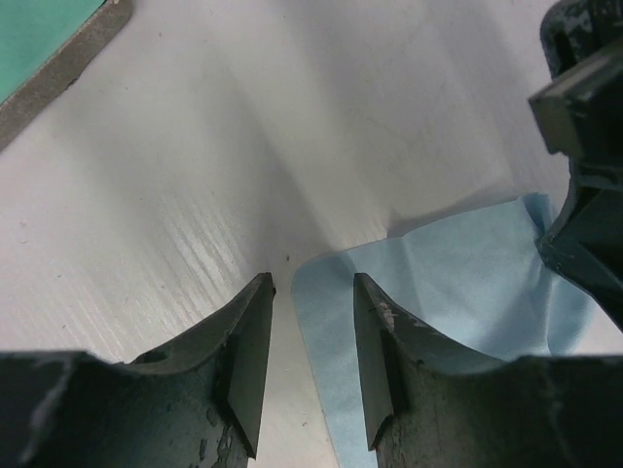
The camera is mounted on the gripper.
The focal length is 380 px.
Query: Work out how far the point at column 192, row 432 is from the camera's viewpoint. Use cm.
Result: 5.8 cm
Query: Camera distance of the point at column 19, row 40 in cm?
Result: 13.2 cm
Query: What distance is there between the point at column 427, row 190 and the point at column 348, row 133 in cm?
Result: 3.9 cm
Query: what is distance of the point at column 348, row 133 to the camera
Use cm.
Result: 14.6 cm
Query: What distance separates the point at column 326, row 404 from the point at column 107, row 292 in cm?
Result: 9.9 cm
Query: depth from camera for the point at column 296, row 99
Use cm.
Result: 14.3 cm
